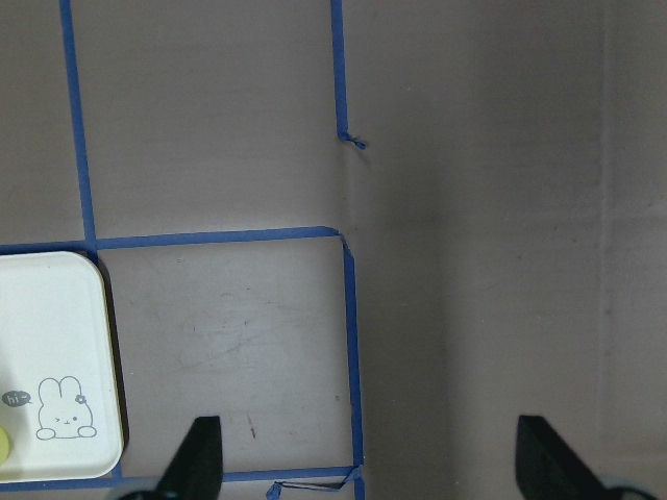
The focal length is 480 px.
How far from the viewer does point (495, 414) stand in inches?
18.60

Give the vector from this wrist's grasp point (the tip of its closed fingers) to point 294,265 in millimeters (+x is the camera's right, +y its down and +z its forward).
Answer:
(-52, -45, 294)

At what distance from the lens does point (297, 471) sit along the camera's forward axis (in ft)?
1.57

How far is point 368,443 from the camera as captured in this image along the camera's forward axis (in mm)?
476

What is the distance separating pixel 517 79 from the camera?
17.10 inches

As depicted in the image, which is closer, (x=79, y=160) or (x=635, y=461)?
(x=79, y=160)

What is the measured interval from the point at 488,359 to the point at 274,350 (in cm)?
20.6

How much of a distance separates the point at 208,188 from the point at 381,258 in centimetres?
17.3

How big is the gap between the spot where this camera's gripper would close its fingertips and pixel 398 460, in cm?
35.5

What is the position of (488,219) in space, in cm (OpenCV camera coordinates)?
(14.1, -3.0, 44.9)

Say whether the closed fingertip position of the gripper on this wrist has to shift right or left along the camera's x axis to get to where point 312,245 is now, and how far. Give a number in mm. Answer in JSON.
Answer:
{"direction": "left", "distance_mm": 35}

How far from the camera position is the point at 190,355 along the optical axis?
1.525 ft

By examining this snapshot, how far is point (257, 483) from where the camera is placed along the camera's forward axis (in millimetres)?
481

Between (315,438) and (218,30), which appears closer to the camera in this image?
(218,30)

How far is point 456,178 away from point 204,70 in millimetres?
248

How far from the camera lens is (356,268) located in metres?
0.46

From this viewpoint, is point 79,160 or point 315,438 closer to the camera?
point 79,160

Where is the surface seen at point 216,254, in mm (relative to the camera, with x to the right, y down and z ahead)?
(-112, 2, 453)

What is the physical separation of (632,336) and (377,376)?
247mm

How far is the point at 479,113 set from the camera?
17.23 inches

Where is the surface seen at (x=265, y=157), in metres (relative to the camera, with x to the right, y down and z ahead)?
(-0.065, -0.086, 0.442)

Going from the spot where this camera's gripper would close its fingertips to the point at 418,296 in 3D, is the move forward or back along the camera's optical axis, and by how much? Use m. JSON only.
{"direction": "forward", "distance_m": 0.298}

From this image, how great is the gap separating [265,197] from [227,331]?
0.13m

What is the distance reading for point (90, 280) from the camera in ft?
1.48

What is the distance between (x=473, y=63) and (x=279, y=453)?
412 mm
